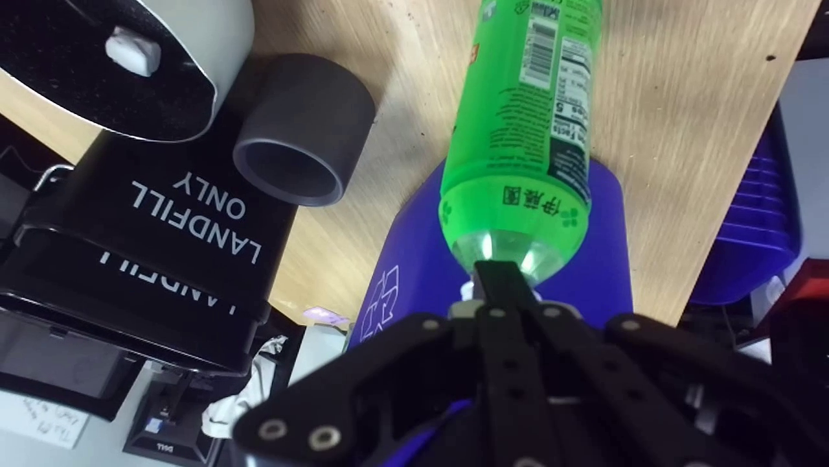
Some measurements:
real length of the dark grey cup: 11.7cm
breadth of the dark grey cup: 8.3cm
the dark grey cup camera distance: 33.1cm
